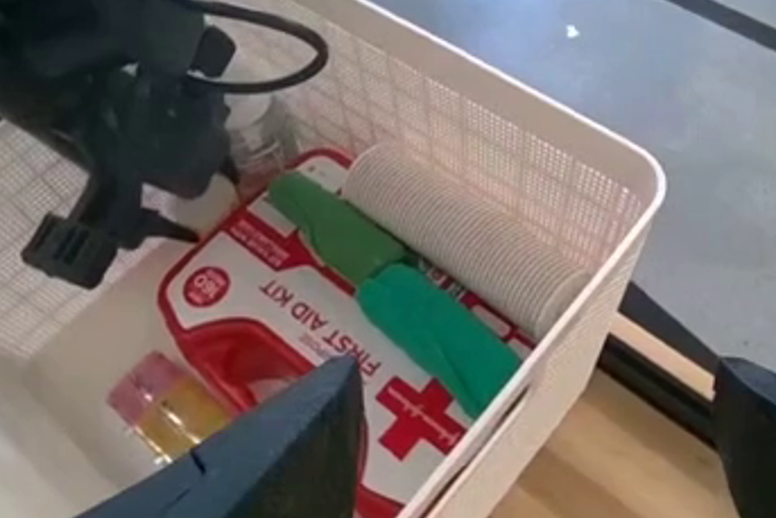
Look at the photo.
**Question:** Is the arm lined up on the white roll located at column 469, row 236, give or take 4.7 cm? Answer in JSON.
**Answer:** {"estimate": false}

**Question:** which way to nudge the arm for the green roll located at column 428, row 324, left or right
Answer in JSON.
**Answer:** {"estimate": "left"}

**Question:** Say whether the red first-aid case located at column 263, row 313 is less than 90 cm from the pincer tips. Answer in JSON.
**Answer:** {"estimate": true}

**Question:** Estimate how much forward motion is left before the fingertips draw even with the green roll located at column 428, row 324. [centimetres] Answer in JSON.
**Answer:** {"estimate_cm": 28.3}

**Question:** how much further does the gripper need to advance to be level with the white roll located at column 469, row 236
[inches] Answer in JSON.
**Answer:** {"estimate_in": 12.3}

